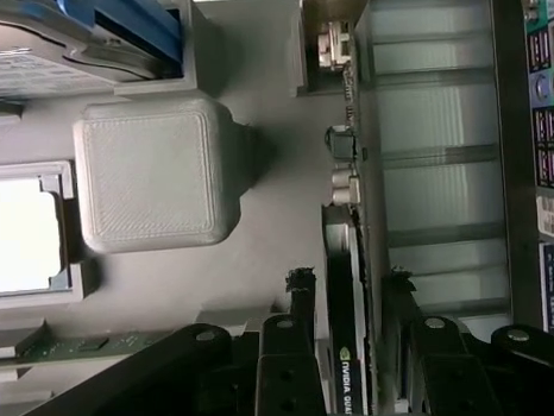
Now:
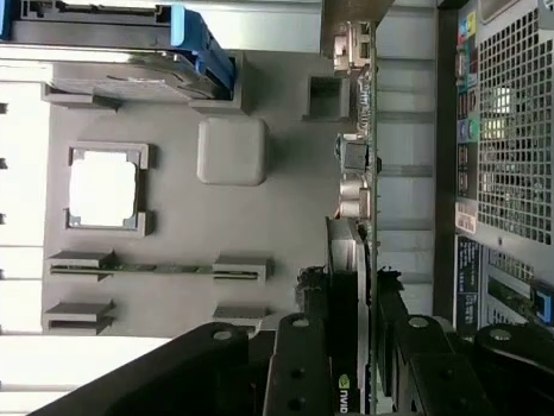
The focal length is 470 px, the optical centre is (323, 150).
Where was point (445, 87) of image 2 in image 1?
[504, 26]
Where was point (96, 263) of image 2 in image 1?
[13, 351]
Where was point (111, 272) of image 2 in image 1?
[34, 364]
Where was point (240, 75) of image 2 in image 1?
[190, 36]
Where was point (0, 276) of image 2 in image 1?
out of view
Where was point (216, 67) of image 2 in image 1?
[136, 19]
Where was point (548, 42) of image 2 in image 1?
out of view
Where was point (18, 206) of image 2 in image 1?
out of view
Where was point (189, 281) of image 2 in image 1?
hidden
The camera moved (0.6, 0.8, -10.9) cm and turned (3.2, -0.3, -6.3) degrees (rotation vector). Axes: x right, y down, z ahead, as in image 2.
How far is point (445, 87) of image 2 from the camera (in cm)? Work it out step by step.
Match in image 1: (504, 26)
Lens distortion: small
Corrected for the turn = (504, 26) rotated by (-3.2, 0.3, 6.3) degrees = (516, 74)
Shift in x = 516 - 445 = 71 px
Pixels from centre = 516 - 323 = 193 px
Depth = (focal length * move right - pixels from centre * move ahead) / shift = (470 * 0.6 - 193 * (-10.9)) / 71 = (282 - (-2103.7)) / 71 = 2385.7 / 71 = 33.6 cm
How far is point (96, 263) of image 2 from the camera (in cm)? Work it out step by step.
Match in image 1: (13, 351)
Lens distortion: small
Corrected for the turn = (13, 351) rotated by (-3.2, 0.3, 6.3) degrees = (-13, 346)
Shift in x = -13 - 96 = -109 px
Pixels from centre = -13 - 323 = -336 px
Depth = (focal length * move right - pixels from centre * move ahead) / shift = (470 * 0.6 - (-336) * (-10.9)) / (-109) = (282 - 3662.4) / (-109) = -3380.4 / (-109) = 31.0 cm
